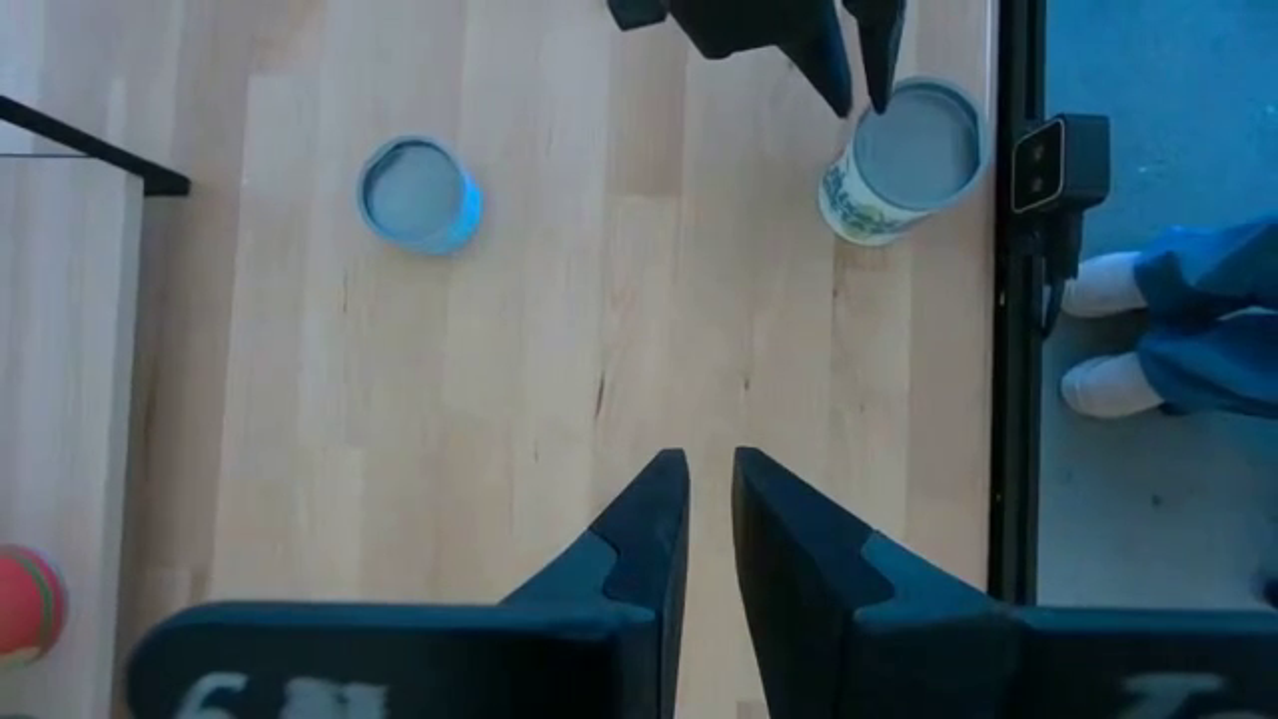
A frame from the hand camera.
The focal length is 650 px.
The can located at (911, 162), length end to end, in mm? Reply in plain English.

Around 97 millimeters, longest side.

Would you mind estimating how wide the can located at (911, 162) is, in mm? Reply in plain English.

Probably around 61 millimeters.

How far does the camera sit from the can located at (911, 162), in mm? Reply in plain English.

The depth is 320 millimeters.

